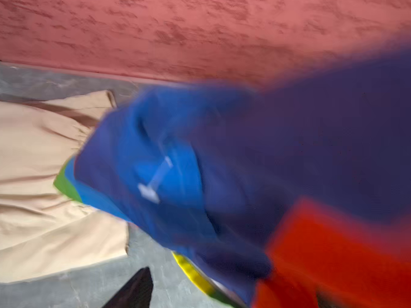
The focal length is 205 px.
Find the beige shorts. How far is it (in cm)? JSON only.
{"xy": [7, 186], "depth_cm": 32.8}
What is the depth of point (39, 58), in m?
0.48
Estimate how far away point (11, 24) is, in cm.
41.1
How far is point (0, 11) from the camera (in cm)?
39.0
